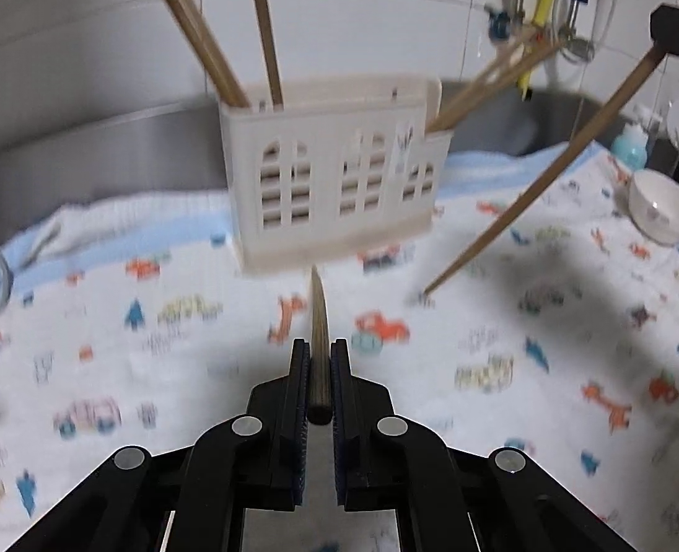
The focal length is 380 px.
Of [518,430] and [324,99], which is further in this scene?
[324,99]

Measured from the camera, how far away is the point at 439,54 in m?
0.411

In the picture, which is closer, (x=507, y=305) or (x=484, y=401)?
(x=484, y=401)

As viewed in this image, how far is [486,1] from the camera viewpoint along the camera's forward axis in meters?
0.378

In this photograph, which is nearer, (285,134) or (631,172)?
(285,134)

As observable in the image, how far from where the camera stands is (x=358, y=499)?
0.070 meters

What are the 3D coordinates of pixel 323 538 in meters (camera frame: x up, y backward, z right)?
(-0.141, -0.170, -0.007)

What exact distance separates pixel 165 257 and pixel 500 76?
0.328m

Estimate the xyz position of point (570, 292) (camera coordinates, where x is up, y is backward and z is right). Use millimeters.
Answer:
(-19, -320, 222)

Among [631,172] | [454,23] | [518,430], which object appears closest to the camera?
[518,430]

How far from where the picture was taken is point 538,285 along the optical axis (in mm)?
325

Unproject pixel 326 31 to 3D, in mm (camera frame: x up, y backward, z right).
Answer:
(255, -340, -12)

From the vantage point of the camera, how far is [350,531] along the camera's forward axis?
17.4 centimetres

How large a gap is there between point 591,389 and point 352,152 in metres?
0.261

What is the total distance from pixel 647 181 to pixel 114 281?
680 millimetres

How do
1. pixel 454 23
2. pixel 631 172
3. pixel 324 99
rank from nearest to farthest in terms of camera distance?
pixel 324 99
pixel 454 23
pixel 631 172

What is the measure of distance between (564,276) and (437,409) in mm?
209

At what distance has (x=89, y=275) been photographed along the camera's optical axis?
11.53 inches

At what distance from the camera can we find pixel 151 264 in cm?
31.0

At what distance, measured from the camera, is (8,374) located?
206 mm

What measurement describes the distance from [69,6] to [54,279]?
0.843 ft

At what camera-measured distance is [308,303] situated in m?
0.293

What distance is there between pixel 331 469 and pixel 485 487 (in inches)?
6.08
